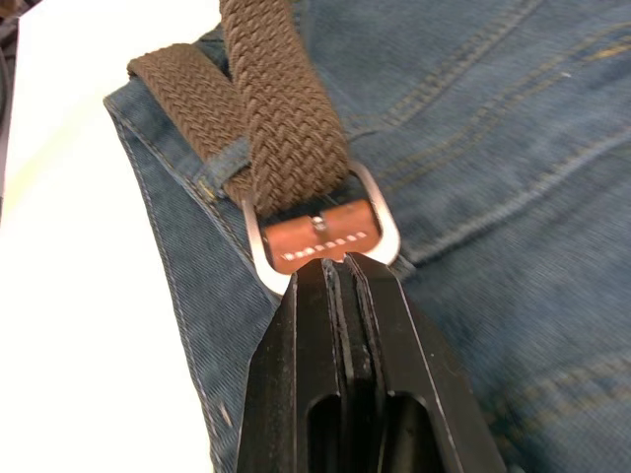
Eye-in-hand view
measured distance the spot at column 295, row 273 to the buckle at column 320, row 236	1.1 inches.
depth to the buckle at column 320, row 236	4.1 inches.
the spot at column 357, row 384 or the spot at column 295, row 273 in front	The spot at column 357, row 384.
depth at the spot at column 335, row 160	4.5 inches.
